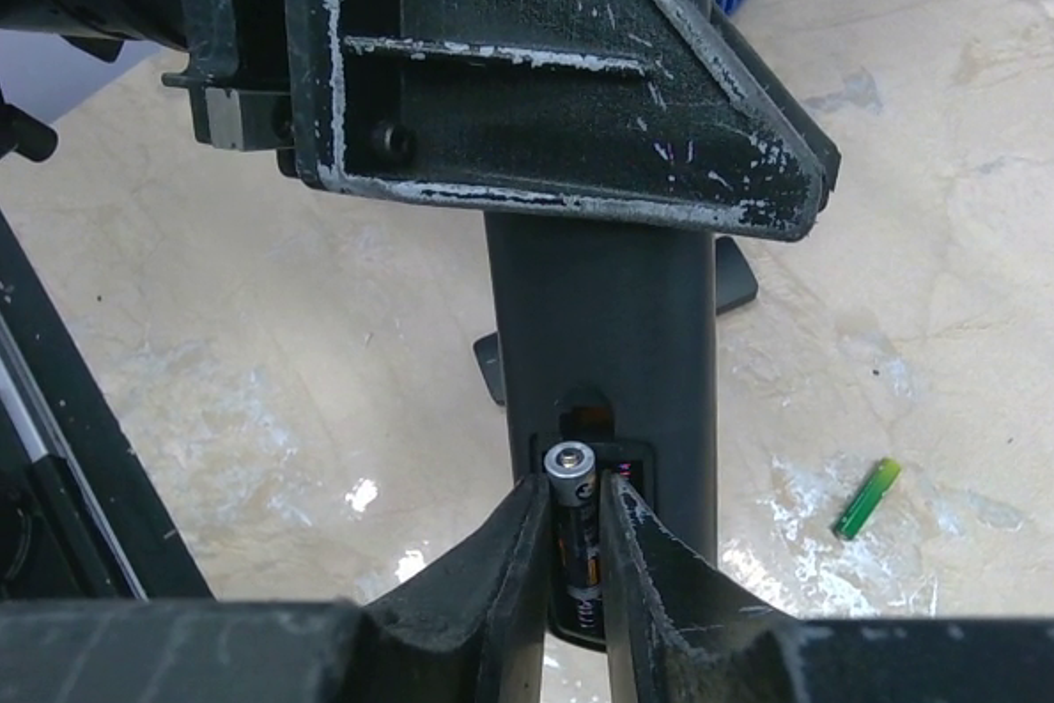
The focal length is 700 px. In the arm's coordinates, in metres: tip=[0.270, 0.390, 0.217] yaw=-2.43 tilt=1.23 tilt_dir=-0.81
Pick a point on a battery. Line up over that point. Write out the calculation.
Battery: at (569, 470)
Where the gripper would land: (570, 487)
Offset right in the picture ≈ 0.001 m
Offset up in the picture ≈ 0.000 m
Picture right, in the arm's axes = (cos(yaw), sin(yaw)) = (cos(-2.43), sin(-2.43)) = (-0.757, -0.653)
Picture up, in the arm's axes = (-sin(yaw), cos(yaw)) = (0.653, -0.757)
Move = offset right * picture right + offset up * picture up = 0.001 * (-0.757, -0.653) + 0.000 * (0.653, -0.757) = (-0.001, -0.001) m
Target = tip + move = (0.270, 0.390) + (-0.001, -0.001) = (0.269, 0.389) m
Length of the move = sqrt((-0.001)^2 + (-0.001)^2) = 0.001 m
Already lined up (within 0.02 m)? 0.001 < 0.02, so yes
